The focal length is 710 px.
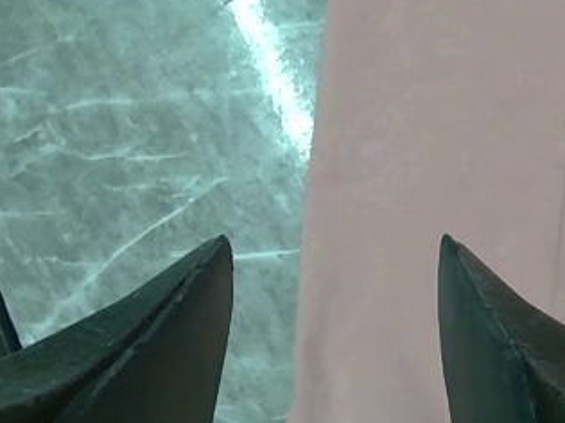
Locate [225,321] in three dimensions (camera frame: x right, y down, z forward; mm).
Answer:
(-11, 22, 145)

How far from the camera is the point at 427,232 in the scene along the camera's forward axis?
12.20 inches

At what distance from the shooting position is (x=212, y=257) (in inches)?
5.30

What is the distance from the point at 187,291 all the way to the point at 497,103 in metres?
0.219

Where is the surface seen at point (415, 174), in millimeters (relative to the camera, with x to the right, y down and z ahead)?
(59, -17, 311)

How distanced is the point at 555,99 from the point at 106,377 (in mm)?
253

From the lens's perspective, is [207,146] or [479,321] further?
[207,146]

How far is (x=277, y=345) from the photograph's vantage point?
33.9 cm

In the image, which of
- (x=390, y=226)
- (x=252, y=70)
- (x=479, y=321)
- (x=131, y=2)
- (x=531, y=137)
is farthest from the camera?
(x=131, y=2)

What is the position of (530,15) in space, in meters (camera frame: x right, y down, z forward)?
(0.105, -0.084, 0.287)

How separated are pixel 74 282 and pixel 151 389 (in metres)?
0.299

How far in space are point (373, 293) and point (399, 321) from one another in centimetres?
1.7

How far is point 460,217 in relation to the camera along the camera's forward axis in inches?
11.97

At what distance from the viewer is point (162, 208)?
14.20 inches

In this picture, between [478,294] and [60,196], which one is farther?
[60,196]

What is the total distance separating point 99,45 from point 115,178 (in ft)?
0.229

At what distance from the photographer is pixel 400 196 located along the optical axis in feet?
1.030

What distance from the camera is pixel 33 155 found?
390mm

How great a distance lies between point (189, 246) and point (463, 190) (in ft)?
0.451

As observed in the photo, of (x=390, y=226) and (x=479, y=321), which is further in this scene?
(x=390, y=226)

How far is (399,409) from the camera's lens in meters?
0.317

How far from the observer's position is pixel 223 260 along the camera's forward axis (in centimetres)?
14.2

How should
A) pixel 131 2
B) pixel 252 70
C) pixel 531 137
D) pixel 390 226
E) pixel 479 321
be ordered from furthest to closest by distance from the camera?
pixel 131 2 > pixel 252 70 > pixel 390 226 > pixel 531 137 > pixel 479 321
